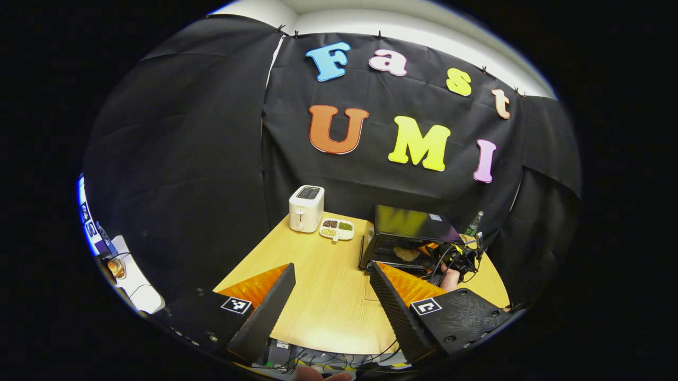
Query: Does the spot at pixel (355, 302) or the spot at pixel (263, 220) sit farther from the camera?
Result: The spot at pixel (263, 220)
Query: The spot at pixel (455, 190) and the spot at pixel (292, 208): which is further from the camera?
Result: The spot at pixel (455, 190)
Query: Guess how far the spot at pixel (404, 173) is from the lens. Report lengths in cm. Say it as you would aloud.
Result: Eighty-five centimetres
Query: Next, the distance between the spot at pixel (292, 208) and the spot at pixel (404, 173). Report lengths in cm. Say it as you would aloud.
Result: Sixty-one centimetres
Query: Let me know the depth of the spot at pixel (389, 133). Report lengths in cm. Say it as you would aloud.
Result: Eighty-one centimetres
Query: Find the distance between the spot at pixel (246, 201) and the camera. Report lengths in cm. Say it as you would aloud.
Result: Eighty-seven centimetres
Query: In the actual world, the spot at pixel (263, 220) is how far from the spot at pixel (455, 190), in cm? Say it as you would aloud.
Result: One hundred twenty-one centimetres
